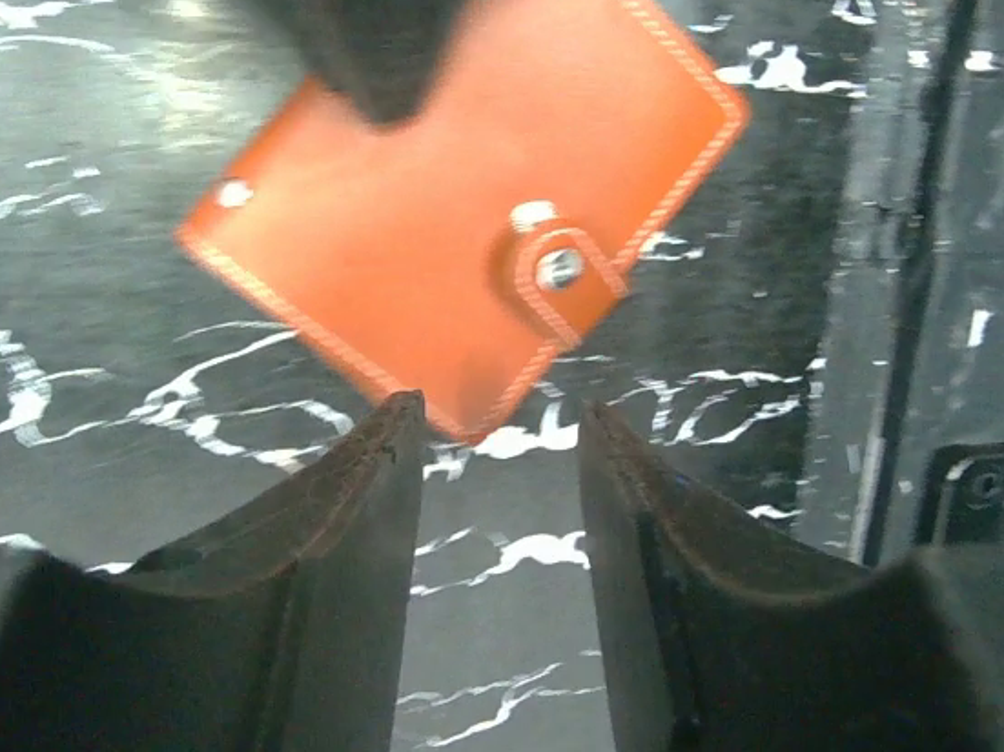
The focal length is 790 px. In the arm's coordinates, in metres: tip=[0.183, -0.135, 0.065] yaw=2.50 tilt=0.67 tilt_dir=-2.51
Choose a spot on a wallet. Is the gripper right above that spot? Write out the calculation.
Wallet: at (434, 237)
Where the gripper would land: (463, 362)
Gap right in the picture ≈ -0.006 m
Gap up in the picture ≈ 0.029 m
Picture right, in the arm's axes = (cos(yaw), sin(yaw)) = (cos(2.50), sin(2.50)) = (-0.801, 0.598)
Picture up, in the arm's axes = (-sin(yaw), cos(yaw)) = (-0.598, -0.801)
Move = gap right * picture right + gap up * picture up = -0.006 * (-0.801, 0.598) + 0.029 * (-0.598, -0.801) = (-0.013, -0.027) m
Target = tip + move = (0.183, -0.135) + (-0.013, -0.027) = (0.170, -0.162) m
Distance to move = sqrt((-0.013)^2 + (-0.027)^2) = 0.030 m
Lined up (within 0.02 m)? 0.030 >= 0.02, so no
